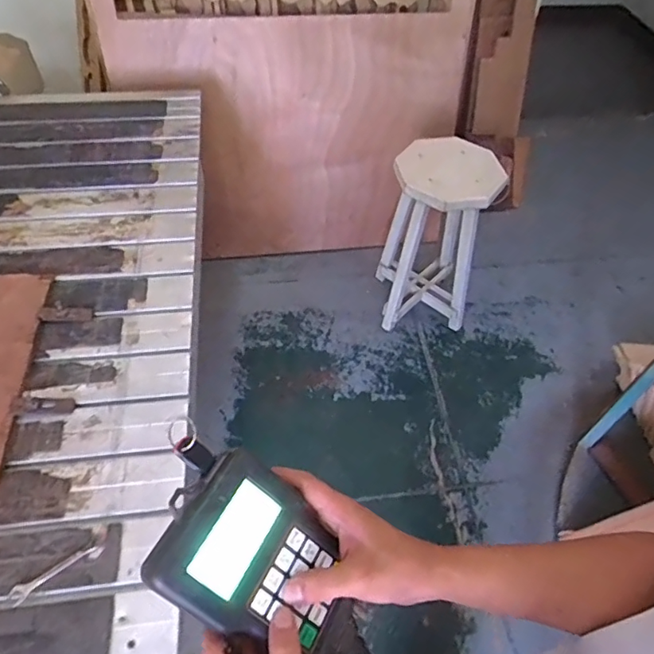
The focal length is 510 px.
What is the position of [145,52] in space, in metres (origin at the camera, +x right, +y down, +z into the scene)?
(-0.577, -0.876, 1.635)

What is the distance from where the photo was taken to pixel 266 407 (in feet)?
5.735

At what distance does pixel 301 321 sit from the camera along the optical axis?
1948 millimetres

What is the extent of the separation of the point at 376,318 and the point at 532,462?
2.403 feet

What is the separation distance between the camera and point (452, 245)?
186.5 centimetres

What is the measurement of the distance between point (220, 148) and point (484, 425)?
53.81 inches

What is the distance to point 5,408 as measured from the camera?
2.858 ft

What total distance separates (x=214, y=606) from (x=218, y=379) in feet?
4.845

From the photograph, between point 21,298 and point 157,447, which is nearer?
point 157,447

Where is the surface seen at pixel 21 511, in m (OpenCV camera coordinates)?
(-0.465, 0.280, 0.780)

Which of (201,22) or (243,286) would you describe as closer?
(201,22)

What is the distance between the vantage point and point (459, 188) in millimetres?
1501

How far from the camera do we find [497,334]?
1.983 metres

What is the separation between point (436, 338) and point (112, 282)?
1.216 m

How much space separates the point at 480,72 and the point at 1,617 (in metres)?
2.468

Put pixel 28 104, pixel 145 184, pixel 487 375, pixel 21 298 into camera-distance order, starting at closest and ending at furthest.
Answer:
pixel 21 298
pixel 145 184
pixel 28 104
pixel 487 375

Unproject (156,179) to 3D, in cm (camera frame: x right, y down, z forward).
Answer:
(-42.7, -37.0, 128.4)

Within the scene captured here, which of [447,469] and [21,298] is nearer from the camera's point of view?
[21,298]

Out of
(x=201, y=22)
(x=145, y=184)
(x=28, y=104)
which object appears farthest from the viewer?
(x=201, y=22)

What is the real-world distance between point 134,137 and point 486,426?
4.586 feet

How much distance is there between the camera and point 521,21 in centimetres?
198.3

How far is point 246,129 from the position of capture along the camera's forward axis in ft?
6.139

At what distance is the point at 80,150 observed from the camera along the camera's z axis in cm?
134.4
